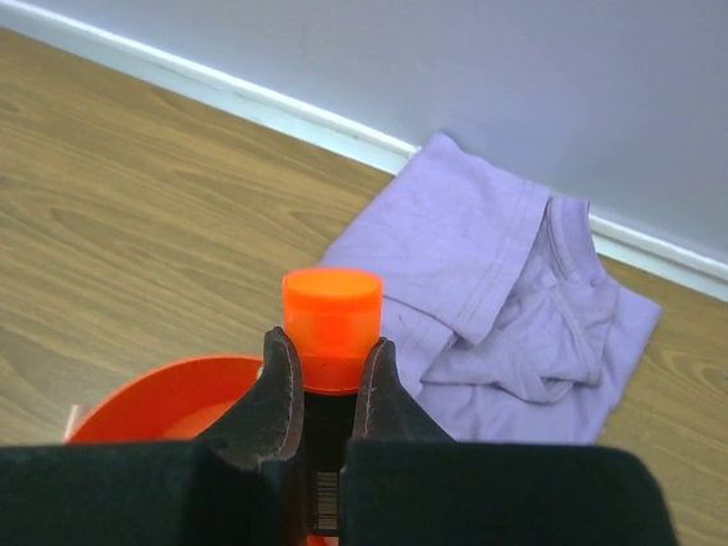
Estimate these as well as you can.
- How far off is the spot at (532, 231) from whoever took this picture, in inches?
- 13.4in.
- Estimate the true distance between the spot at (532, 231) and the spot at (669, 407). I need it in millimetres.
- 144mm.
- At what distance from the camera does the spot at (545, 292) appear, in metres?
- 0.333m.
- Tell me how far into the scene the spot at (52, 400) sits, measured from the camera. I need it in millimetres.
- 307mm.
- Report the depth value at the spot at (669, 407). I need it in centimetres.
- 32.5cm.
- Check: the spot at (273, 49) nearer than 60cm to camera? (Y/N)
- Y.
